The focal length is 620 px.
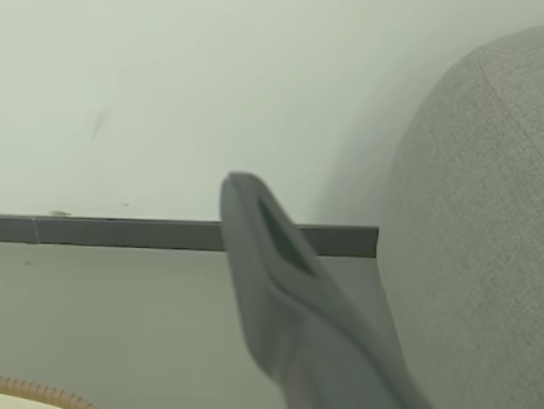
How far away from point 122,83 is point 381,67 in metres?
0.247

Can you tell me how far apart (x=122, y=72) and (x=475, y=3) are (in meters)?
0.317

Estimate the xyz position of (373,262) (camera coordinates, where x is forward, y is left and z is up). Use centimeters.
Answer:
(79.2, -11.0, -6.5)

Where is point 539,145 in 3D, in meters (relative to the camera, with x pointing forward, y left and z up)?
(0.419, -0.148, 0.035)

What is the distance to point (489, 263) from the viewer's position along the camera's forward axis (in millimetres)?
417

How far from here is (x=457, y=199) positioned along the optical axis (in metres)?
0.466

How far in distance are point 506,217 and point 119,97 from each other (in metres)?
0.380

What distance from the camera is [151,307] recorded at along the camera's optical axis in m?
0.717

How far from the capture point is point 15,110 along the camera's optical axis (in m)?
0.640

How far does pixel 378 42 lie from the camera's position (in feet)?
2.028

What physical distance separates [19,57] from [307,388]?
1.988ft

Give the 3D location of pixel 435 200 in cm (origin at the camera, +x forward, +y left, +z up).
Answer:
(49.7, -11.0, 0.4)

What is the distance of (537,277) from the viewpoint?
0.379 meters

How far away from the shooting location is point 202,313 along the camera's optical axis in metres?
0.720

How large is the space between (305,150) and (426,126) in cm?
17.5

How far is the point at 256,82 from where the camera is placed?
637mm

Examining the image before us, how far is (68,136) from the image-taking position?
0.667 metres

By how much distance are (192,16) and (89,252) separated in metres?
0.340
